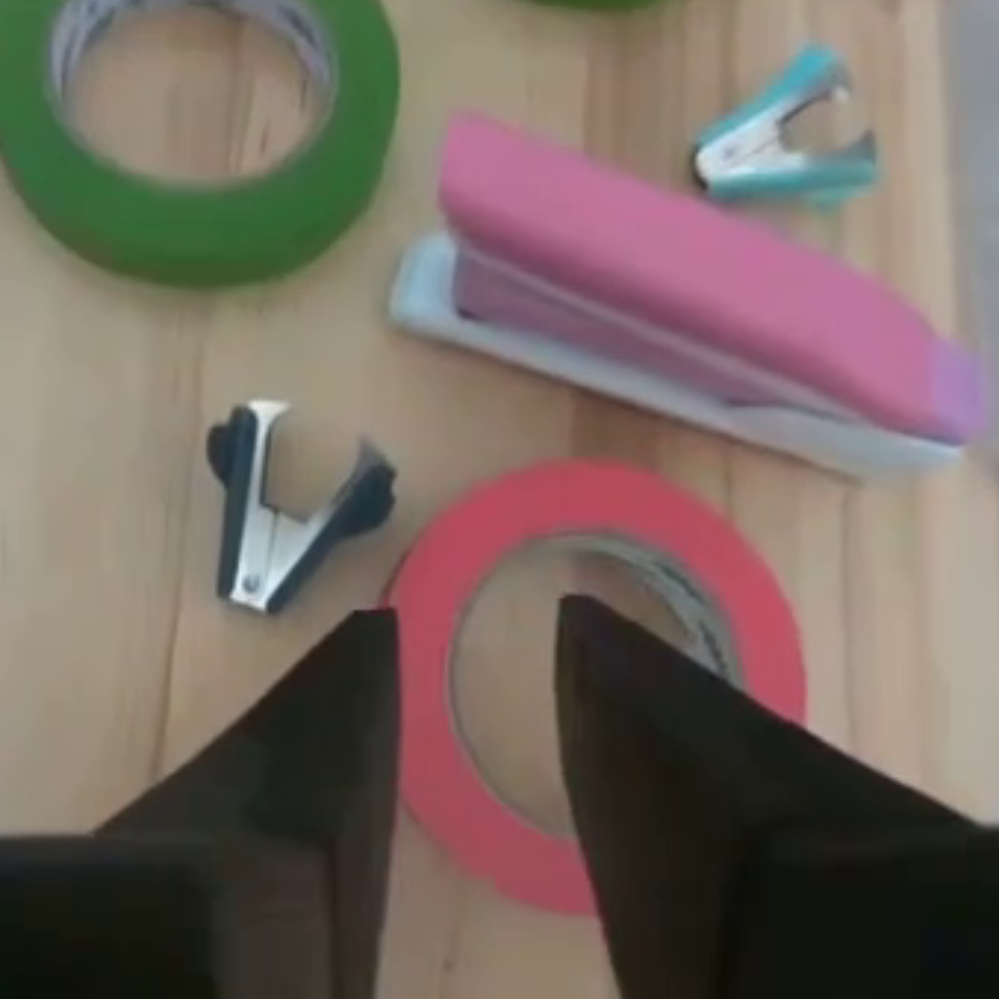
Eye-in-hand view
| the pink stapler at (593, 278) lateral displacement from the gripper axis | 4 cm right |
